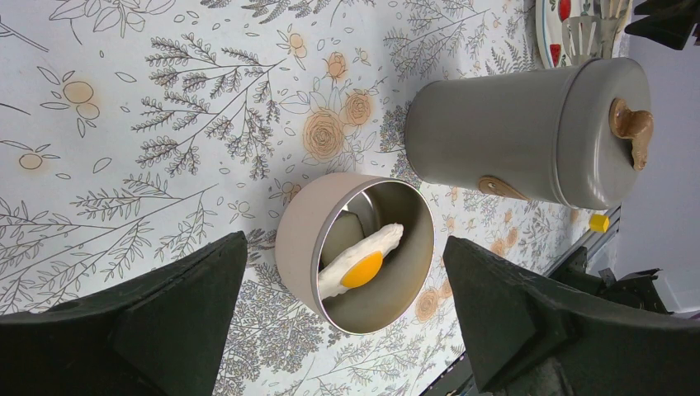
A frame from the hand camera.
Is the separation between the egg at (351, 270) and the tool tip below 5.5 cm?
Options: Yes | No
No
